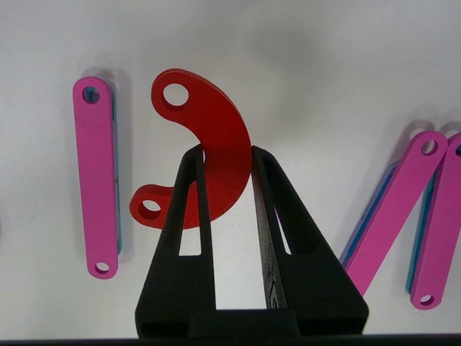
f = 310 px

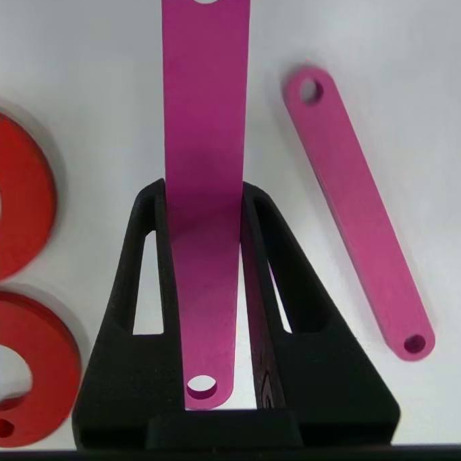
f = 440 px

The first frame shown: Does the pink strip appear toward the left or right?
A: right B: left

B

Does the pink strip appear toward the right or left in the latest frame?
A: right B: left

A

